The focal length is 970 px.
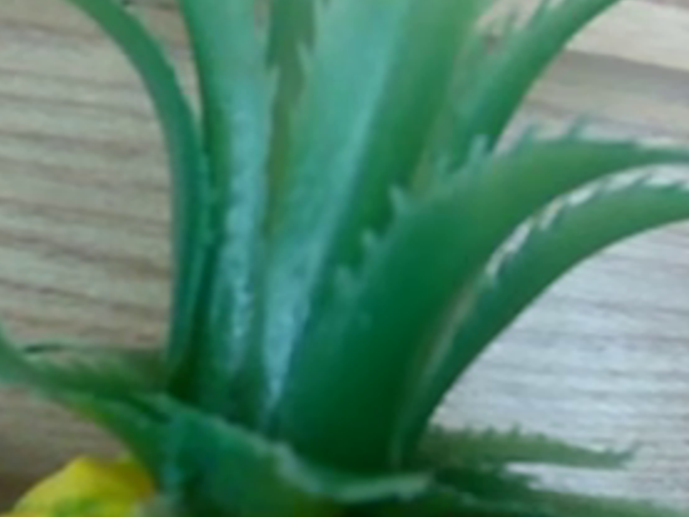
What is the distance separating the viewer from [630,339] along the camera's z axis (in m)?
0.14

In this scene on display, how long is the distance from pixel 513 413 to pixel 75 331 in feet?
0.20

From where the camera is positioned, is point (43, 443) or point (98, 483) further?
point (43, 443)

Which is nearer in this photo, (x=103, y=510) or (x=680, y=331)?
(x=103, y=510)

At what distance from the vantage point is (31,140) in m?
0.12

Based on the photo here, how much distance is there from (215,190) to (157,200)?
0.05 meters

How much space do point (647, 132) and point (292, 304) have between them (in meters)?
0.08

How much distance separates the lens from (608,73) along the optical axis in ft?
0.43

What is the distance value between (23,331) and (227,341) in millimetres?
53

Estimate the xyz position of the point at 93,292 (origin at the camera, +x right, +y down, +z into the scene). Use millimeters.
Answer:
(-34, 4, 127)

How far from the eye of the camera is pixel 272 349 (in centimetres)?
8.1

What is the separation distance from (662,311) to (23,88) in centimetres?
9.5

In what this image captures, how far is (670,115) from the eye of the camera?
0.462 feet

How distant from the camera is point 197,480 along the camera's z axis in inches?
3.28

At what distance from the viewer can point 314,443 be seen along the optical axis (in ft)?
0.27

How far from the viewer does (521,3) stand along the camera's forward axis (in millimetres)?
127

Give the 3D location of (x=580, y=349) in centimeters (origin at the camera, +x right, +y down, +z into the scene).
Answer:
(3.3, 1.3, 14.0)

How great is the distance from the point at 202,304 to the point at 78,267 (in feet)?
0.16

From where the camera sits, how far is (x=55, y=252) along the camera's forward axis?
0.13 meters

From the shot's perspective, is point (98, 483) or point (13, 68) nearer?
point (98, 483)

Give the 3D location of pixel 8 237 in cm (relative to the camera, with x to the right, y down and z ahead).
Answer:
(-4.5, -0.3, 12.5)
